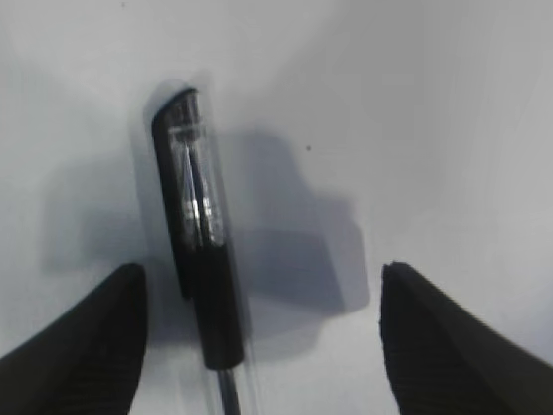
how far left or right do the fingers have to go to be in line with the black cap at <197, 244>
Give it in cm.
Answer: 1.6 cm to the left
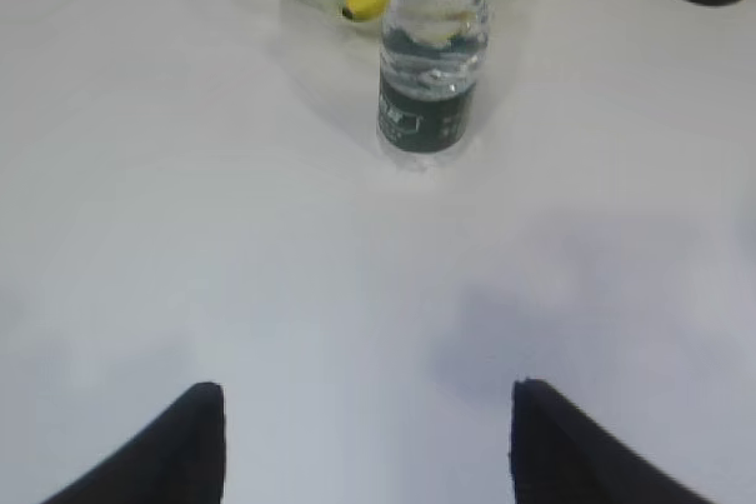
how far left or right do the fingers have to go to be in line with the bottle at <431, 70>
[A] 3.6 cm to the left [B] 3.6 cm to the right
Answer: B
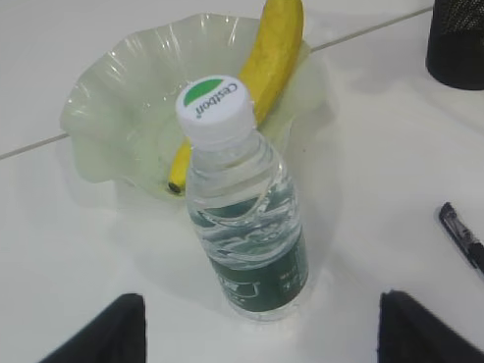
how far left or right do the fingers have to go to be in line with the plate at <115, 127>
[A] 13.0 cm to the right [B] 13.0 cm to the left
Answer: B
